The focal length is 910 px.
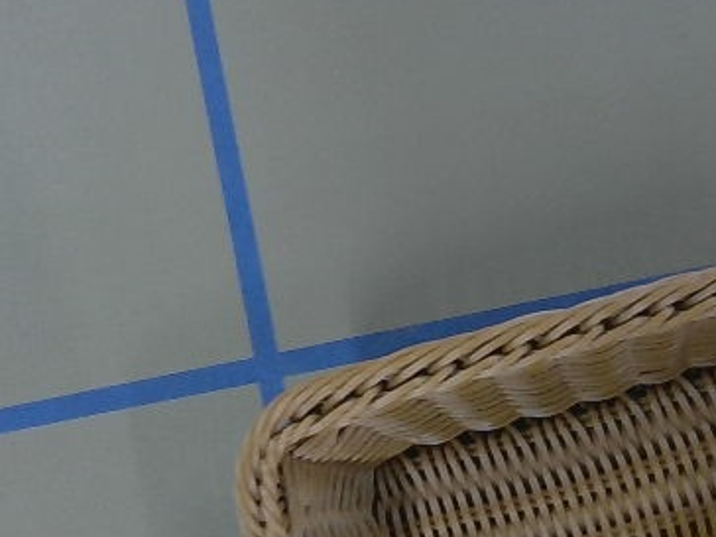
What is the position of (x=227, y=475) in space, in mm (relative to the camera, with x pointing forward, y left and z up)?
(363, 52, -82)

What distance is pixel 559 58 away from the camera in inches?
14.33

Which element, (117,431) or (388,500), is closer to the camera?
(388,500)

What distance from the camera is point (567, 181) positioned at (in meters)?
0.359

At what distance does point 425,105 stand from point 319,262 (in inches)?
3.01

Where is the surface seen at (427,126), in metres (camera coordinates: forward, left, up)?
(0.367, -0.028, 0.057)

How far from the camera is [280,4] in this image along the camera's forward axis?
378 mm

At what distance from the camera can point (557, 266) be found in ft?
1.170

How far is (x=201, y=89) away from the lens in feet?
1.243

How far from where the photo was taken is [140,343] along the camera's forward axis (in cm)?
37.2

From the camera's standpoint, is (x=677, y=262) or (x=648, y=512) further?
(x=677, y=262)

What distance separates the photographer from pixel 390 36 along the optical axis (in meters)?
0.372

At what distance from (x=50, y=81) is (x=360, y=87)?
133mm

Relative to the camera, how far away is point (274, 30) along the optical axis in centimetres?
37.8

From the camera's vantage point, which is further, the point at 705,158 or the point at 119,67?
the point at 119,67

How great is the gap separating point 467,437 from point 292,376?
7.3 centimetres

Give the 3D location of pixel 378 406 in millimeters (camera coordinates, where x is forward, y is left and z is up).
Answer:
(294, -7, -44)

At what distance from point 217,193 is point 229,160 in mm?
15

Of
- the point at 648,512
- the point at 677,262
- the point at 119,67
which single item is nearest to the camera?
the point at 648,512

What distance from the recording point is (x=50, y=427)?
1.224 ft

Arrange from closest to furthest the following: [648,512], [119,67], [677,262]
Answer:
[648,512]
[677,262]
[119,67]

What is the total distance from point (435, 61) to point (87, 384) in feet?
0.635

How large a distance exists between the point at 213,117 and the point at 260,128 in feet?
0.068
